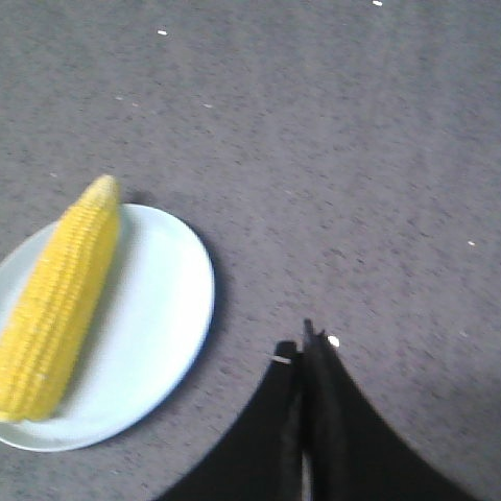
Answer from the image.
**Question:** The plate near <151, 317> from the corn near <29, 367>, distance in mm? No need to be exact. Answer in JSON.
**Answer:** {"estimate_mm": 82}

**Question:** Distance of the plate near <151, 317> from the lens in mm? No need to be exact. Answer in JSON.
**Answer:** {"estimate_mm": 374}

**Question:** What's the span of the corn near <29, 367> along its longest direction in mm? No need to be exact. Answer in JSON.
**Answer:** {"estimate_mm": 181}

